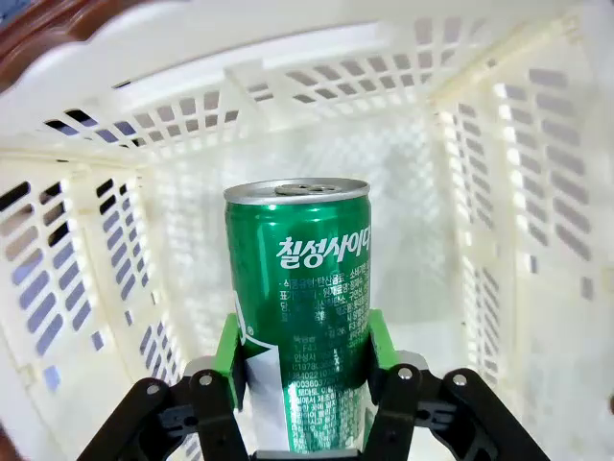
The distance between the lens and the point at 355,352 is 11.8 cm.
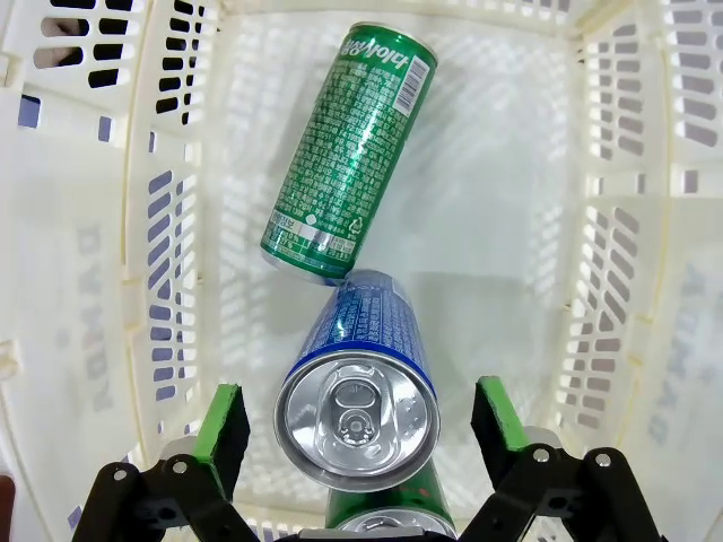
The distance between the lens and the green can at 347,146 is 18.6 cm.
